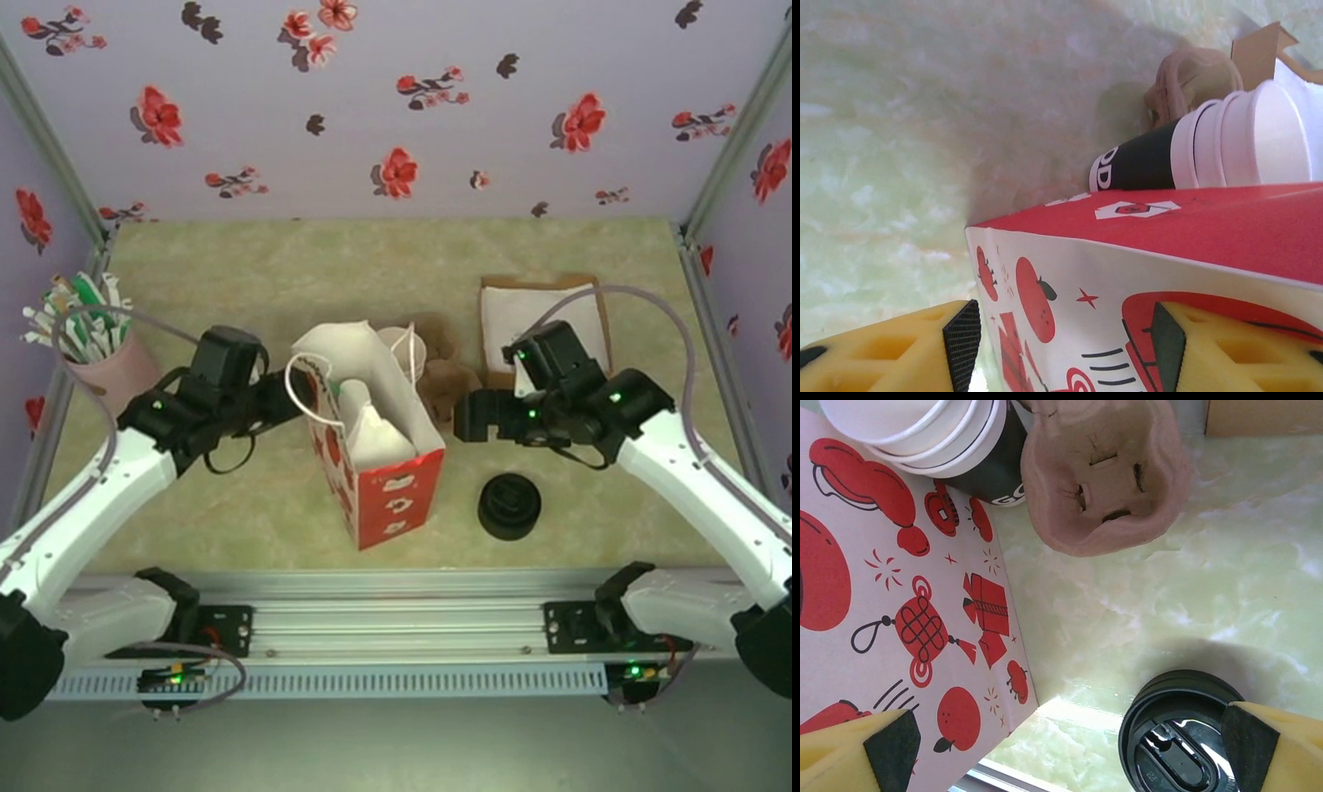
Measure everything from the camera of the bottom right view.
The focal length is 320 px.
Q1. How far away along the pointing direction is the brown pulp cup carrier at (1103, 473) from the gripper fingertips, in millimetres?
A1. Around 192mm to go.

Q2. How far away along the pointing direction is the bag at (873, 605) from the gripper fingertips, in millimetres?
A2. Around 72mm to go.

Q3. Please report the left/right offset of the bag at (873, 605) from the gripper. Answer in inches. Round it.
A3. Estimate: 4in left.

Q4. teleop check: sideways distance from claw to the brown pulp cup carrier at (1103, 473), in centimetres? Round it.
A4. From here, 3cm right.

